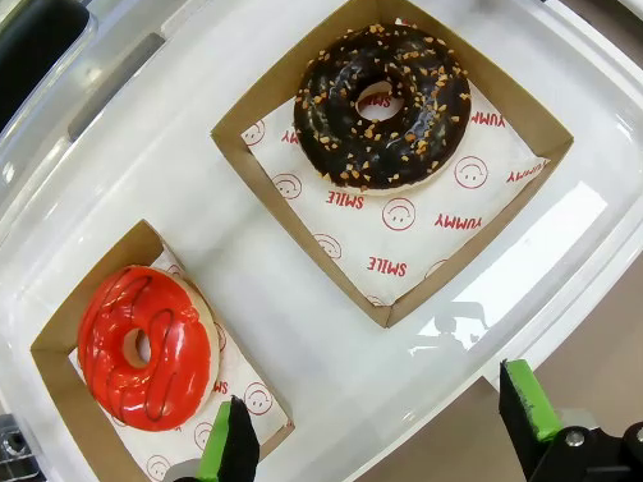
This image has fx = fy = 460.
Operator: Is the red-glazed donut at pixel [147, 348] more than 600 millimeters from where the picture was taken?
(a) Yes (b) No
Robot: b
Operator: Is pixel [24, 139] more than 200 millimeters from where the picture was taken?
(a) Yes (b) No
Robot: a
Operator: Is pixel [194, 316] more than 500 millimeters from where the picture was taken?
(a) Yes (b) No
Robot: b
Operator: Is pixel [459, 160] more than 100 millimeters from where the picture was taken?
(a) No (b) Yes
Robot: b
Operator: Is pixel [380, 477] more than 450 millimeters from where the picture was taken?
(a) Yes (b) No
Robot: b
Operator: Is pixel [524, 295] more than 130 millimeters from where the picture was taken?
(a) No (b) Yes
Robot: b
